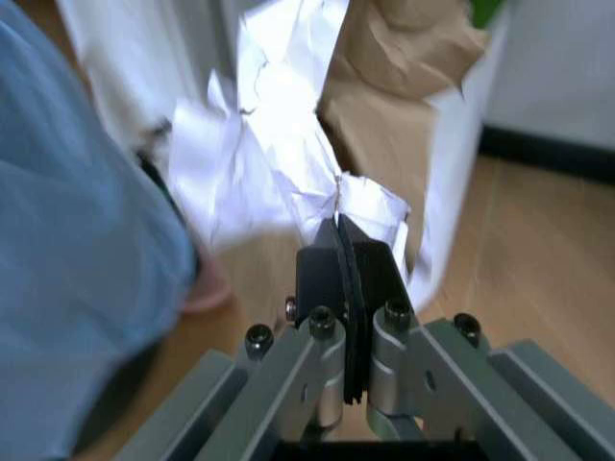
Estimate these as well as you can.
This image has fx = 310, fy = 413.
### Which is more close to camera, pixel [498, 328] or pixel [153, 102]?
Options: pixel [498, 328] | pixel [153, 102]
pixel [498, 328]

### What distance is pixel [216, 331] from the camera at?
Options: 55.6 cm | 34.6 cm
55.6 cm

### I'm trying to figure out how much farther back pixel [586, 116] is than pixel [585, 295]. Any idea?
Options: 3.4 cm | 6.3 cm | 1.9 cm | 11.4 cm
11.4 cm

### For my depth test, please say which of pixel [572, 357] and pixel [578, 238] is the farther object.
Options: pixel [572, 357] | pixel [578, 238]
pixel [578, 238]

